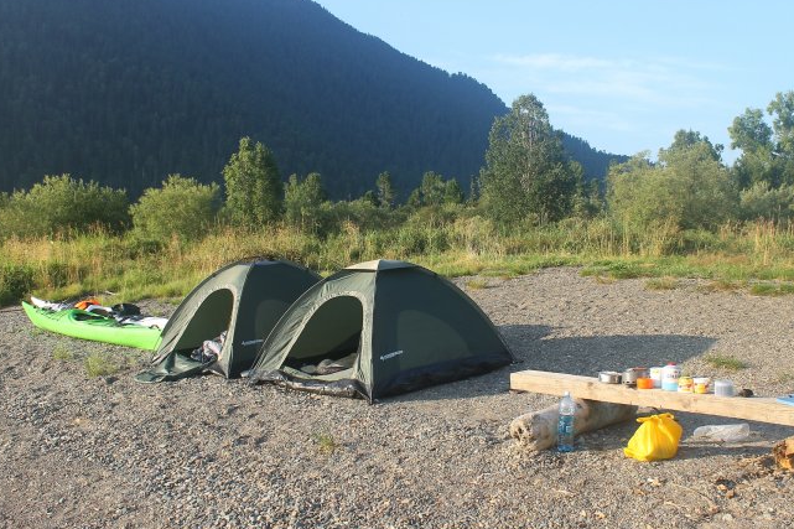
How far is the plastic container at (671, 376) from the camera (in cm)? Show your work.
Edge pixels: (670, 362), (670, 391)
True size ~ 19.6 cm
Size in the image = 391 - 362 = 29 px
Focal length ~ 760 px
Distance from the camera = focal length * true size / size in the image = 760 * 19.6 / 29 = 513.7 cm
